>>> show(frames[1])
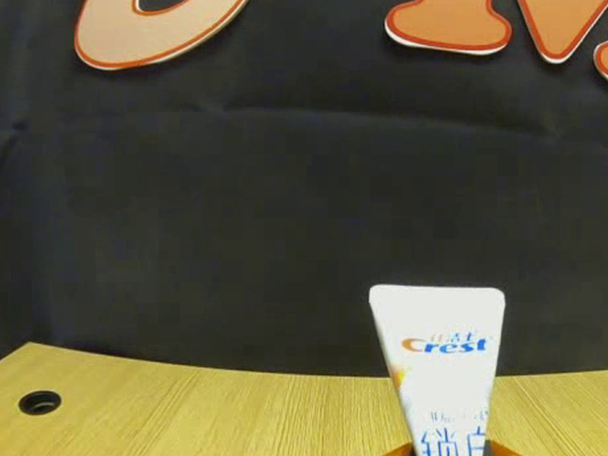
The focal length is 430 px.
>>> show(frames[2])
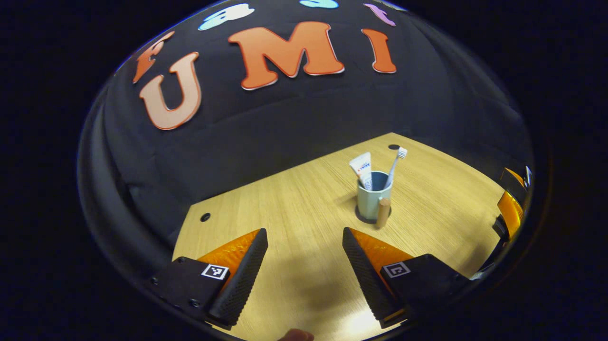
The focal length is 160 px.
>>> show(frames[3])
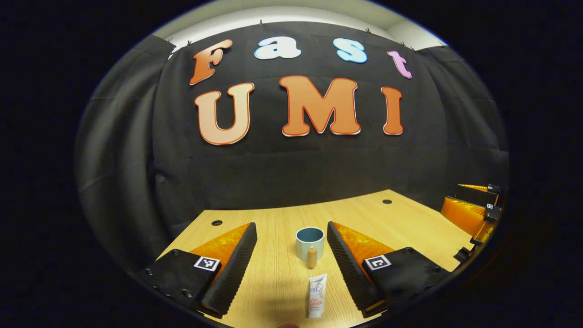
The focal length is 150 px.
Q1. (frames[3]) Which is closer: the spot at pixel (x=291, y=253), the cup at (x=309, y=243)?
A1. The cup at (x=309, y=243), it seems.

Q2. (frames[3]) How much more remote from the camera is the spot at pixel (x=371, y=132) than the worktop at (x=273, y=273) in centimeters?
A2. My estimate is 32.8 cm.

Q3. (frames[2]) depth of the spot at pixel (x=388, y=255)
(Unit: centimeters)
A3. Depth: 8.7 cm.

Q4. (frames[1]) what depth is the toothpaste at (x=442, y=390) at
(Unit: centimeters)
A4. About 11.5 cm from the camera.

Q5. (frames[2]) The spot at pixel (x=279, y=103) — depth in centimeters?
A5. The depth is 46.0 cm.

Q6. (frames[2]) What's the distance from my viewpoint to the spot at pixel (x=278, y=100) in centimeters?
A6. The depth is 45.4 cm.

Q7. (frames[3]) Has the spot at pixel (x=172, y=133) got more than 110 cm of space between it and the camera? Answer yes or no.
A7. No

